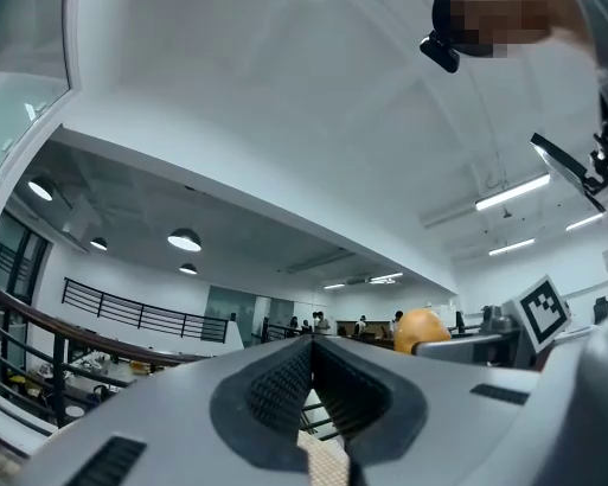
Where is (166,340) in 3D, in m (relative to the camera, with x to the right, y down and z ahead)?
(-4.724, 3.324, 4.738)

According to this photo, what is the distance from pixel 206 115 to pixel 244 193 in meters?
0.906

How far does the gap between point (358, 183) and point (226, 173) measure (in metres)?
1.834

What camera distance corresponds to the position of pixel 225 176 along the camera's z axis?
4.132 ft

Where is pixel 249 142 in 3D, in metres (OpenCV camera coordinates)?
(-0.514, -0.945, 1.516)

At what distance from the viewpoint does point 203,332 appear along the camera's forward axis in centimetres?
553.0

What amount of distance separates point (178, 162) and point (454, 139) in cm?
347.6

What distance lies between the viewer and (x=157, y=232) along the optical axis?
5.007 metres

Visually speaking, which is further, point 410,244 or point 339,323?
point 339,323

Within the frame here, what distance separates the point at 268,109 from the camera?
1.797 metres

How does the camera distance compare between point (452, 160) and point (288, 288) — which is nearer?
point (452, 160)

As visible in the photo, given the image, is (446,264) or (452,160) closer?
(452,160)

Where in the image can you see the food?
[417, 328]

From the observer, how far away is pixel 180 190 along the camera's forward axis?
11.354ft

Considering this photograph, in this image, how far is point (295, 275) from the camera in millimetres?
7110

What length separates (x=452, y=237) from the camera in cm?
400.5

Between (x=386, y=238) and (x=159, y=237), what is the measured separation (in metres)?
6.729

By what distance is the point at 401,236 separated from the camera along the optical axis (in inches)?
109.17
